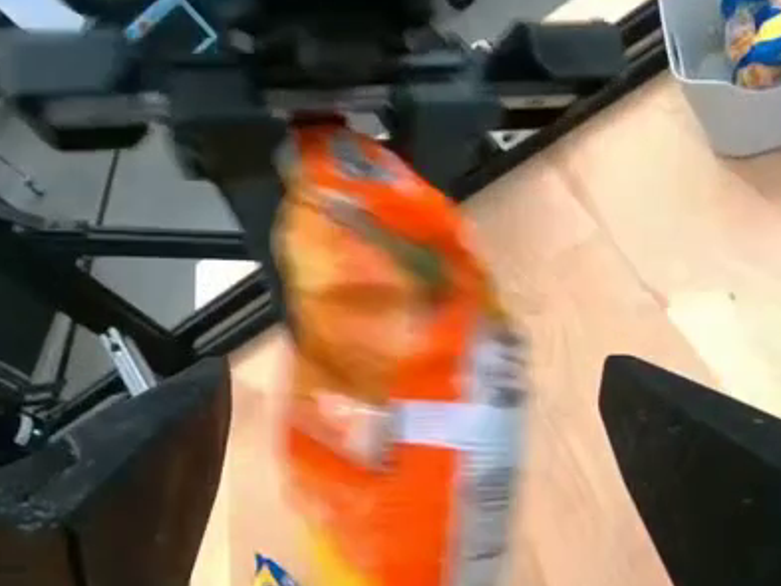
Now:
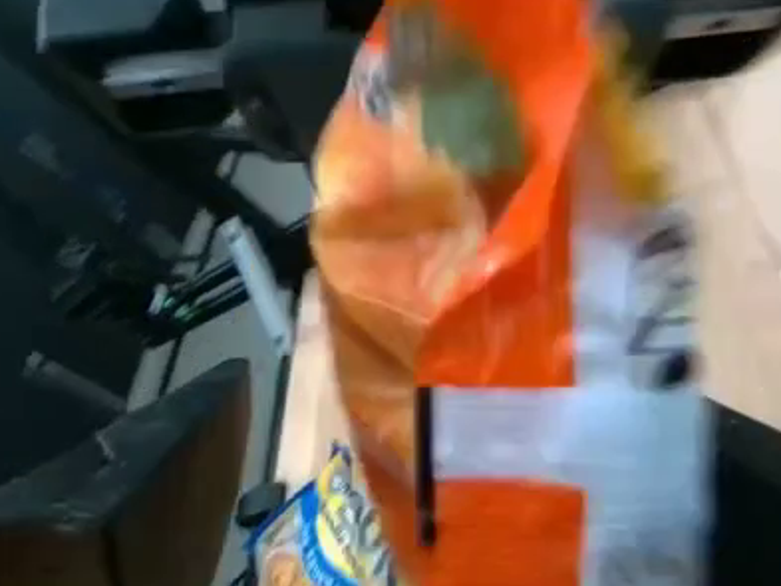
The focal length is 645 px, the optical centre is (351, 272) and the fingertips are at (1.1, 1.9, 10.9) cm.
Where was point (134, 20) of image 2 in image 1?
[88, 80]
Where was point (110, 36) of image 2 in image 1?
[66, 91]
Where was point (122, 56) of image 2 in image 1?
[64, 98]
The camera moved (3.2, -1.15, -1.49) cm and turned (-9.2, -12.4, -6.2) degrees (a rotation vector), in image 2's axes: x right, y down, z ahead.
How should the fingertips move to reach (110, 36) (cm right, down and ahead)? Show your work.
Same point in image 1: (66, 91)
Lens distortion: small
Corrected for the turn = (66, 91) rotated by (9.2, 12.4, 6.2) degrees = (234, -34)
Disparity in x = 234 - 110 = 124 px
Pixels from centre = 234 - 351 = -117 px
Depth = (focal length * move right - pixels from centre * move ahead) / disparity = (645 * 3.2 - (-117) * (-1.49)) / 124 = (2064 - 174.33) / 124 = 1889.67 / 124 = 15.2 cm
Right of the camera = (x - centre x) * depth / focal length = (110 - 351) * 15.2 / 645 = -5.7 cm
Down from the camera = (y - centre y) * depth / focal length = (36 - 272) * 15.2 / 645 = -5.6 cm
Offset = (right, down, depth) - fingertips = (-5.7, -5.6, 15.2) - (1.1, 1.9, 10.9) = (-6.8, -7.5, 4.3) cm
Would closing now pinch that exact spot? no
